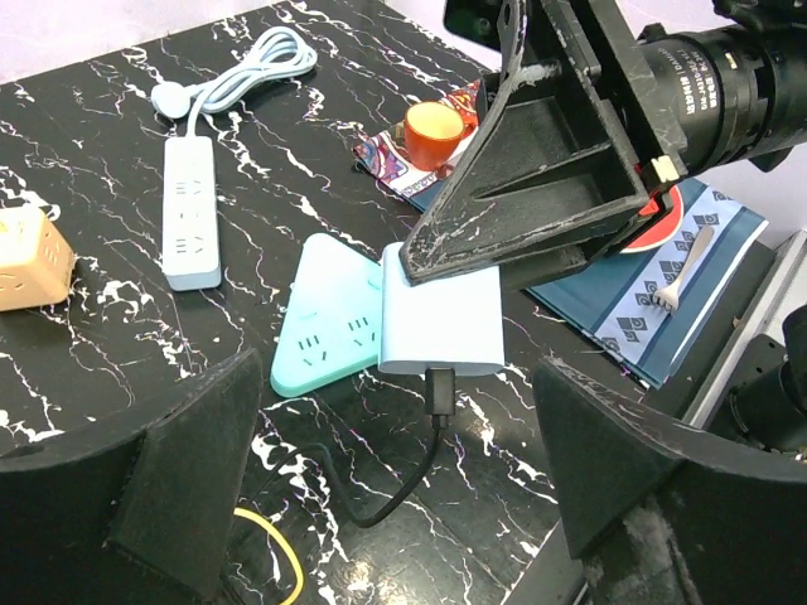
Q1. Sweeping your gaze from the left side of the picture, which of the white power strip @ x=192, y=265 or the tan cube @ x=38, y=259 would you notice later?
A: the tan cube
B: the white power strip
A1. B

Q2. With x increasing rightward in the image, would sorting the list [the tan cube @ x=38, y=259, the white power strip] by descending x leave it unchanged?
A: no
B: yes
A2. A

